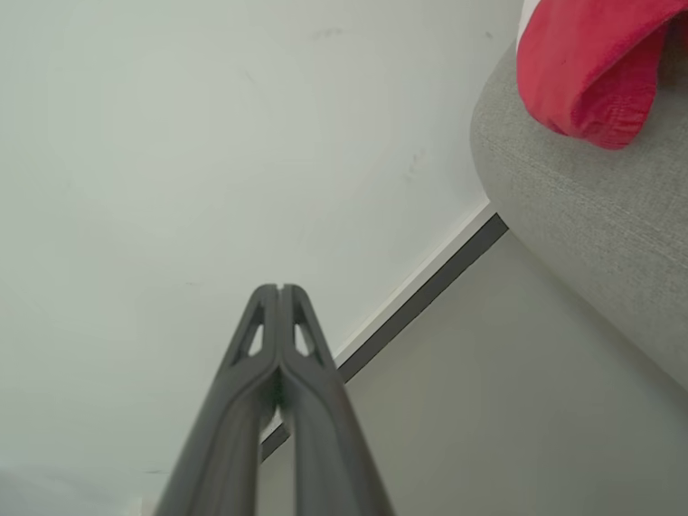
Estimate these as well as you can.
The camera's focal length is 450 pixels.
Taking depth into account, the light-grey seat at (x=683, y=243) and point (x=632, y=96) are 0.07 m apart.
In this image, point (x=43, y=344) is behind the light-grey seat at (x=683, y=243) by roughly 0.49 m.
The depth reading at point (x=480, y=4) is 0.59 m.
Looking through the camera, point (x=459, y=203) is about 0.73 m away.
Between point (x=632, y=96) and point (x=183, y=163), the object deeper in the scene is point (x=183, y=163).
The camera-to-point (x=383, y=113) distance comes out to 0.64 m.
